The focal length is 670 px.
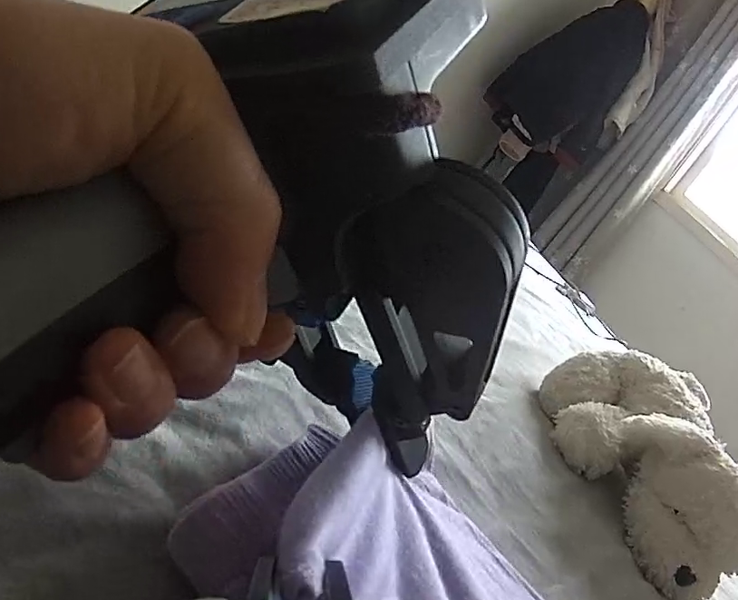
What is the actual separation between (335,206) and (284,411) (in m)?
0.158

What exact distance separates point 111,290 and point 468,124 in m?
2.611

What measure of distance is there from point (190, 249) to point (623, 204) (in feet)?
8.371

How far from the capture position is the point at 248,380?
0.298 meters

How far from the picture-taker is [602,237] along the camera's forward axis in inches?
97.96

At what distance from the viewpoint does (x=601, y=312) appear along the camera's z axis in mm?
2558

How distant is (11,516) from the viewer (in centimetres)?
15.9

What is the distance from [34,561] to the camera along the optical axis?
15.3 cm

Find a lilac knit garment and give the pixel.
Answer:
(364, 517)

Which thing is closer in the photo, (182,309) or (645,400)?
(182,309)

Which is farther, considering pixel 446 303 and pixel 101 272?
pixel 446 303

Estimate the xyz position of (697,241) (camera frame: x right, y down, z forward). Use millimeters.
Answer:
(1277, -265, 2408)

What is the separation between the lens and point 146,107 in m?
0.108

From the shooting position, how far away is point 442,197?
152 mm

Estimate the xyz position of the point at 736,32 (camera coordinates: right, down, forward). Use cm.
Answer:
(145.2, -110.4, 223.2)

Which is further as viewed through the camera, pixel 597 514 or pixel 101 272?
pixel 597 514

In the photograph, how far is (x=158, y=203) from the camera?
4.80 inches

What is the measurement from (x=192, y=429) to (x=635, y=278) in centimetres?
253.2
